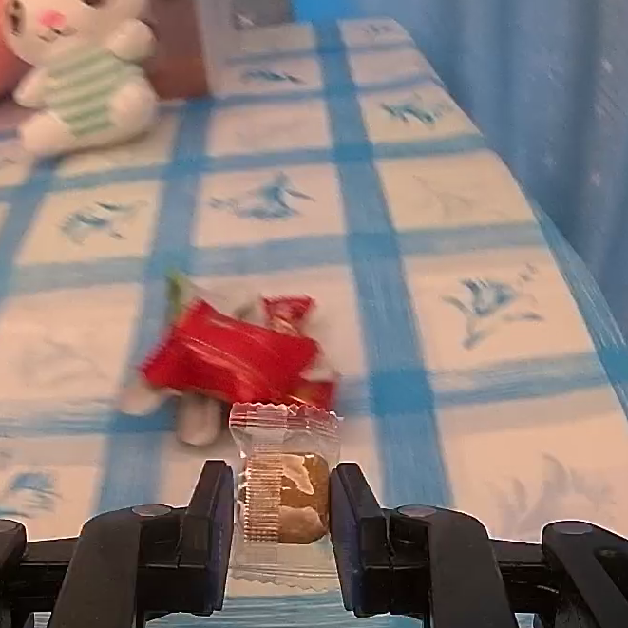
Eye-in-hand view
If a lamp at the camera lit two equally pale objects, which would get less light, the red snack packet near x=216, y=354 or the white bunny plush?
the white bunny plush

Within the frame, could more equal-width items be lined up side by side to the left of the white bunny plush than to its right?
no

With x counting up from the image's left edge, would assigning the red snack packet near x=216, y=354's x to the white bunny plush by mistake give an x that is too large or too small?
too large

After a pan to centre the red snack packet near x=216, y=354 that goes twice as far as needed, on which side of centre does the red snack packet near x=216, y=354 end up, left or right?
right

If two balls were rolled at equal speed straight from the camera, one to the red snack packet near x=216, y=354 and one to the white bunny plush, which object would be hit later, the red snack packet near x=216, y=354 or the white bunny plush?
the white bunny plush

